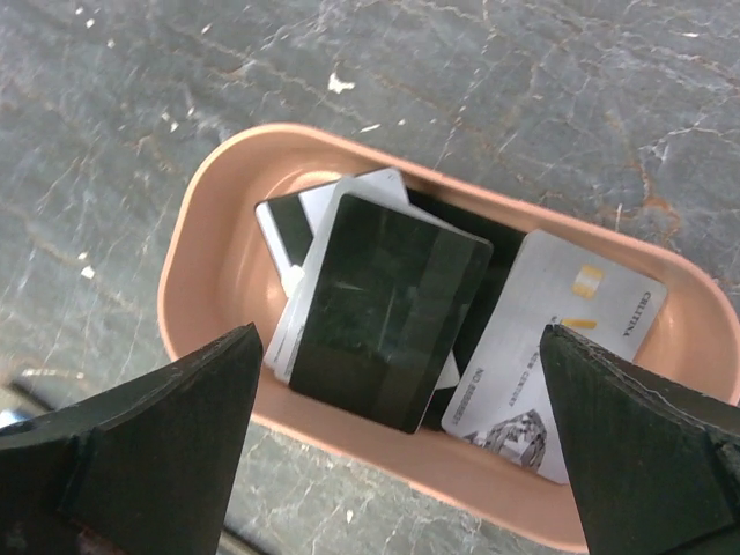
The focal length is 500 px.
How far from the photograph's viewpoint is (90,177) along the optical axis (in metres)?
0.23

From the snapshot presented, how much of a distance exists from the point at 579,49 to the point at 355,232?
11.1cm

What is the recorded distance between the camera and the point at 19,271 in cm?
24.7

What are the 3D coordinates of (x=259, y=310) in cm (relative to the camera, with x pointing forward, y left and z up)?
(21.3, 4.6, -1.4)

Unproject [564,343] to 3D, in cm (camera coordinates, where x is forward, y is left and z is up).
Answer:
(12.5, -5.0, -1.7)

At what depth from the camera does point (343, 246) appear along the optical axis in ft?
0.57

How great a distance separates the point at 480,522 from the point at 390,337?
0.09 metres

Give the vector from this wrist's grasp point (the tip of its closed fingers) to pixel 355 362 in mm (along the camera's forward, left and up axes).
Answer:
(41, 14, -15)

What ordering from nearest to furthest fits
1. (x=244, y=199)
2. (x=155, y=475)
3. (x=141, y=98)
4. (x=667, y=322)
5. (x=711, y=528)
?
(x=711, y=528)
(x=155, y=475)
(x=667, y=322)
(x=244, y=199)
(x=141, y=98)

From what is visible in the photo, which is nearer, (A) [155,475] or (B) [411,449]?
(A) [155,475]

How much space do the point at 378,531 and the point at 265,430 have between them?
0.216 ft

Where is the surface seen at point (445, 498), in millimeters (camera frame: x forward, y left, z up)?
(163, -25, -73)

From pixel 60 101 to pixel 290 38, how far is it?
0.11m

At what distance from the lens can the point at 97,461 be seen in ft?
0.24

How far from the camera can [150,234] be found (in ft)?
0.76

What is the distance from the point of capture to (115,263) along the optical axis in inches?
9.26

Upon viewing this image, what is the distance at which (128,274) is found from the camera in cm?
23.4

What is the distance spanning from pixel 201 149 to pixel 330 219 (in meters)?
0.08

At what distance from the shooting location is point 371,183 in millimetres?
166

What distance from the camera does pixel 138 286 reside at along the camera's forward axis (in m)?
0.23

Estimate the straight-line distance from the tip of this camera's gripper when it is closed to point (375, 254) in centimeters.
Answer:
3.5

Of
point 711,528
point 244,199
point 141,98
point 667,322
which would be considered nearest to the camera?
point 711,528

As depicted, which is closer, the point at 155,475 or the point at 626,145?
the point at 155,475

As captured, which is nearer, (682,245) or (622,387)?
(622,387)

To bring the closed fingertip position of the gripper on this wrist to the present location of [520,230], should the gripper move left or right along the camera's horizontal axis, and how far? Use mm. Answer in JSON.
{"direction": "right", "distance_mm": 47}

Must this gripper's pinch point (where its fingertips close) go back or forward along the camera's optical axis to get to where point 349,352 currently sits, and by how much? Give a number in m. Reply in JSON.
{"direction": "forward", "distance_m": 0.040}
